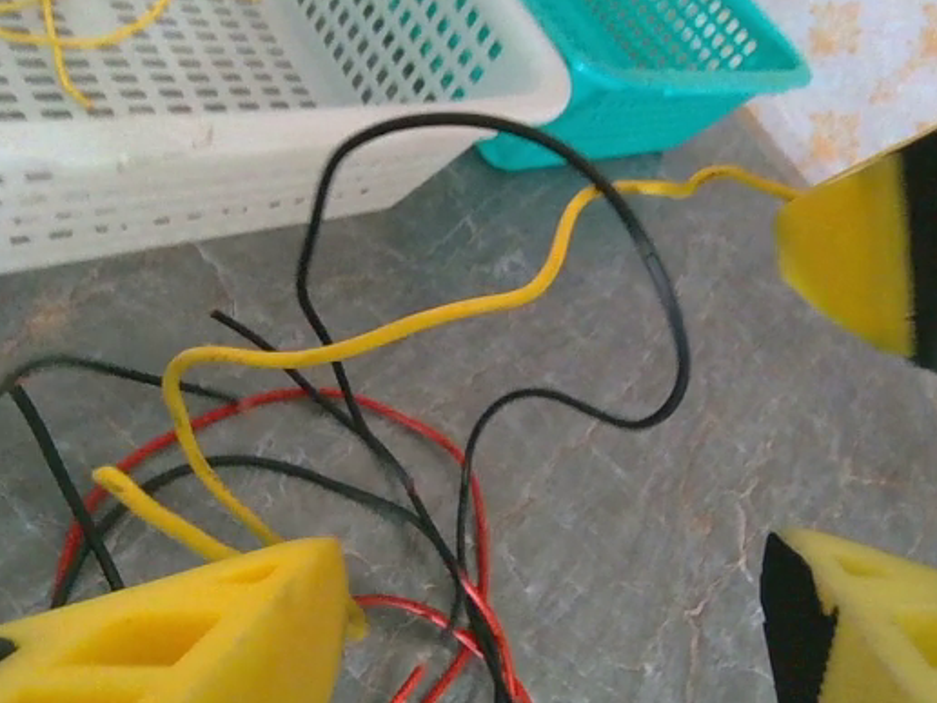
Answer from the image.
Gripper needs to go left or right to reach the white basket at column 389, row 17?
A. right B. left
B
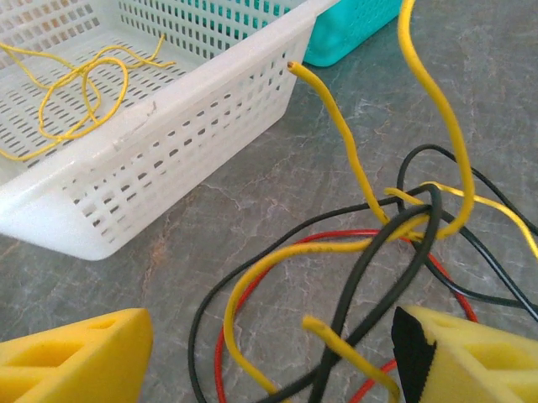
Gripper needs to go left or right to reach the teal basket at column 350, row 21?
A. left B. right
B
